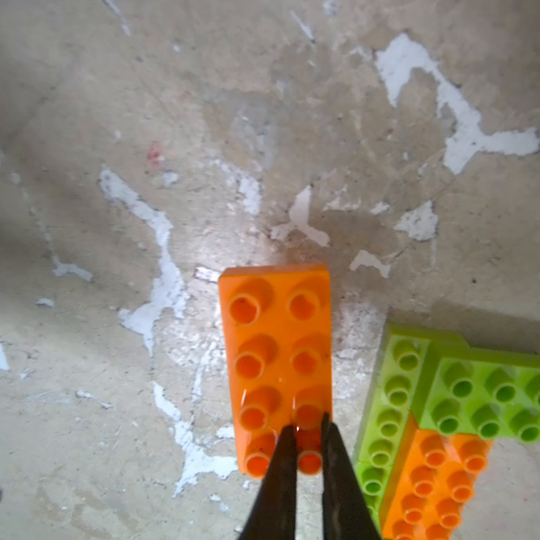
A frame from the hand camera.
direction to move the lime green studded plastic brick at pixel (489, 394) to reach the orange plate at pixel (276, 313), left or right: left
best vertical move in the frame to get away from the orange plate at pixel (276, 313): down
